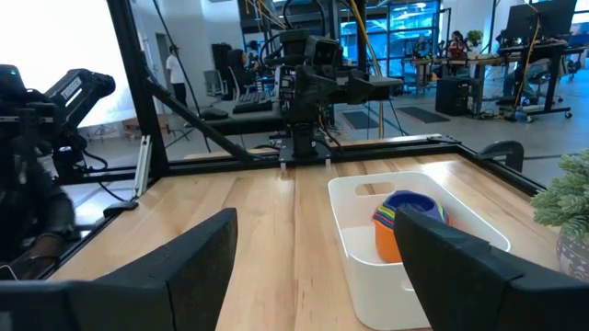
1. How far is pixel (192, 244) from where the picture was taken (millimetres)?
That's 74 millimetres.
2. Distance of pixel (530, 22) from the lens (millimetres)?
Roughly 3574 millimetres from the viewpoint.
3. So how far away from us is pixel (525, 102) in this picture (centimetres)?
It's roughly 408.6 centimetres from the lens.
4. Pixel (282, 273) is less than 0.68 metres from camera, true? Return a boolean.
True
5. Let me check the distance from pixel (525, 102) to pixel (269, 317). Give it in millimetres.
I get 5108 millimetres.
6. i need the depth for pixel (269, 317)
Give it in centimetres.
I'd say 31.1 centimetres.
